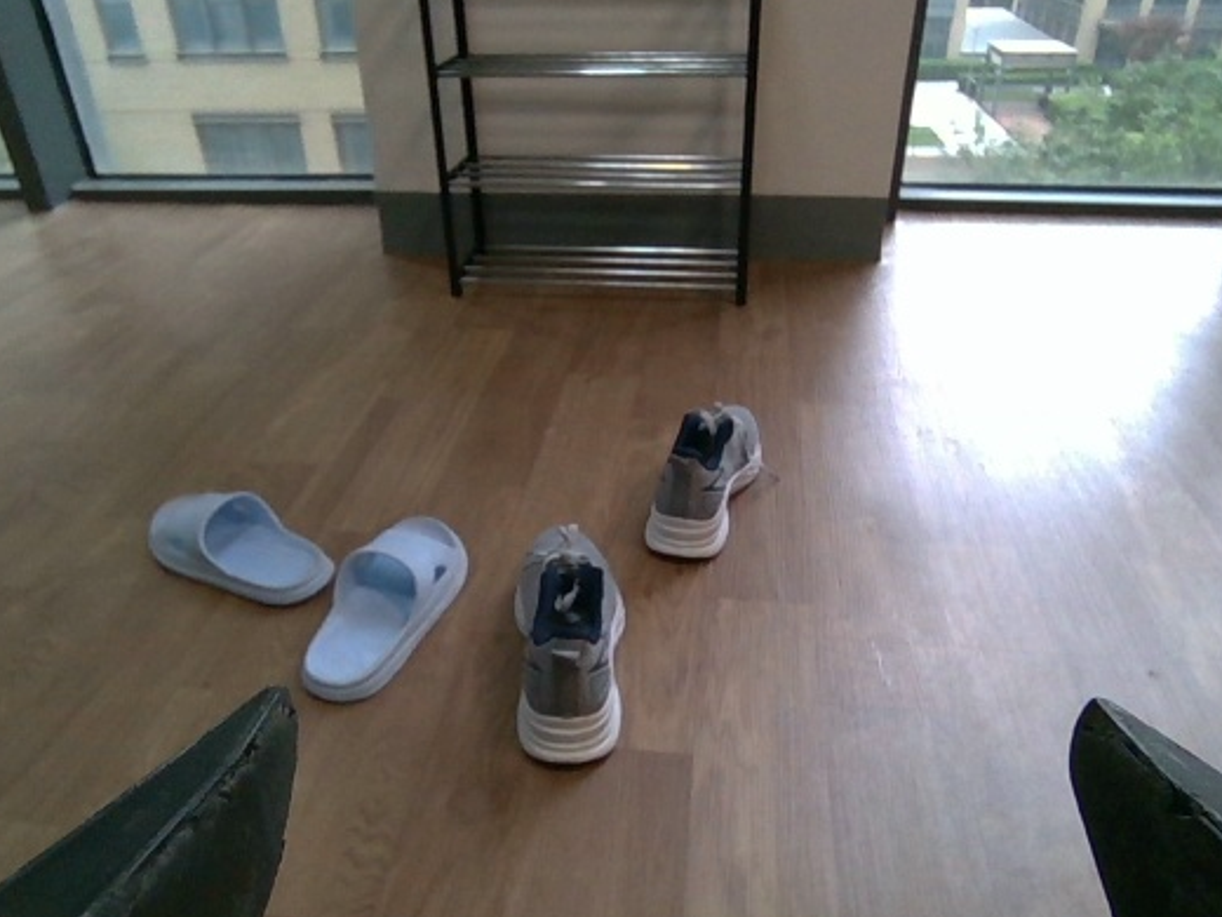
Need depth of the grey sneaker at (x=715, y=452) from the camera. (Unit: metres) 0.971 metres.
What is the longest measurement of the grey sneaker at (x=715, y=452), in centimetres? 17.8 centimetres.
